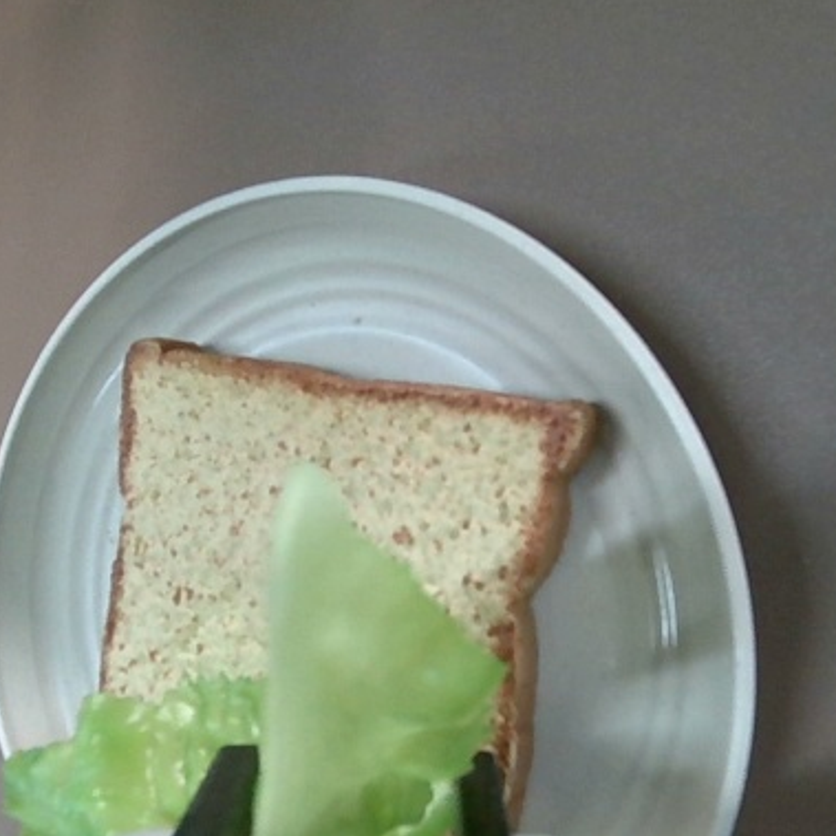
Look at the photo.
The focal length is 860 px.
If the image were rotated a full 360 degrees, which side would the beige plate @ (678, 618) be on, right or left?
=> right
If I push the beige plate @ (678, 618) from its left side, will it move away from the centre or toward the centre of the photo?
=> away from the centre
